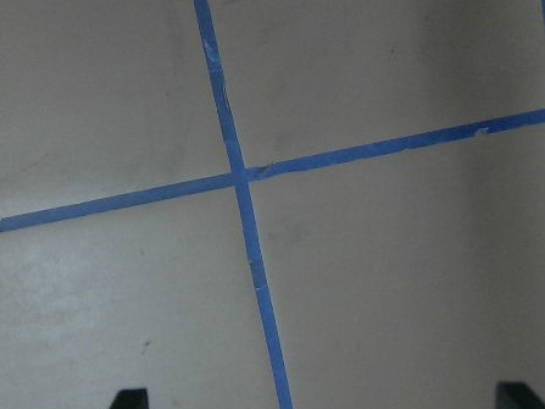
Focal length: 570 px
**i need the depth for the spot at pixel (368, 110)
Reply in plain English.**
From the lens, the spot at pixel (368, 110) is about 40.5 centimetres away.

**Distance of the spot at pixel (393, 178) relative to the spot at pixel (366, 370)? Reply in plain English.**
The Euclidean distance from the spot at pixel (366, 370) to the spot at pixel (393, 178) measures 15.2 centimetres.

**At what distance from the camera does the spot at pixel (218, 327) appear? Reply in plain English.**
The spot at pixel (218, 327) sits 43.4 centimetres from the camera.

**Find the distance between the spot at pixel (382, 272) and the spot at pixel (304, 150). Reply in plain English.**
The spot at pixel (382, 272) and the spot at pixel (304, 150) are 11.0 centimetres apart.

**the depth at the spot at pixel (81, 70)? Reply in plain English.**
In this image, the depth of the spot at pixel (81, 70) is roughly 39.4 centimetres.

